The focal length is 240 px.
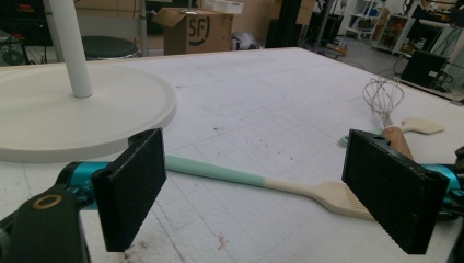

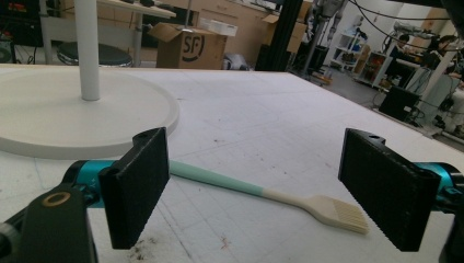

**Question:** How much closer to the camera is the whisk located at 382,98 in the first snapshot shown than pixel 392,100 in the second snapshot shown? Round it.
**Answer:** 2.22 metres

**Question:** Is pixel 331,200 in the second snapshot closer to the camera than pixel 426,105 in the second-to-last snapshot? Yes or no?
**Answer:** yes

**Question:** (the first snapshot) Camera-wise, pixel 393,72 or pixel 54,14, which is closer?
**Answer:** pixel 54,14

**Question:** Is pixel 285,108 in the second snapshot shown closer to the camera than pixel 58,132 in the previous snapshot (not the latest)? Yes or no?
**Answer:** no

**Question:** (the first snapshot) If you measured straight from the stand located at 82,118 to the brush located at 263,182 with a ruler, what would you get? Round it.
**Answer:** 0.19 metres

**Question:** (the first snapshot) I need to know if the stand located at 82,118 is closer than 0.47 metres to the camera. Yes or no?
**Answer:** yes

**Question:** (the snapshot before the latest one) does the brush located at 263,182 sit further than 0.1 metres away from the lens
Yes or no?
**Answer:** yes

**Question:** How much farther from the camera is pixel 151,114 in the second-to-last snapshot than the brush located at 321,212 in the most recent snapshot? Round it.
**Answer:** 0.05 metres

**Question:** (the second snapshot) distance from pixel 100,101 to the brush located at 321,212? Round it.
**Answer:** 0.27 metres

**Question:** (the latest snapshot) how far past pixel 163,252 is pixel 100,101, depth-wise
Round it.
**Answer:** 0.13 metres

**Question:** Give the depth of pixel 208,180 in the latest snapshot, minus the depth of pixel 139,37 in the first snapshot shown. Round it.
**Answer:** -1.66 metres

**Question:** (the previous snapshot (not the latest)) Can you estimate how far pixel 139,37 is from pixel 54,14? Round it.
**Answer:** 1.86 metres

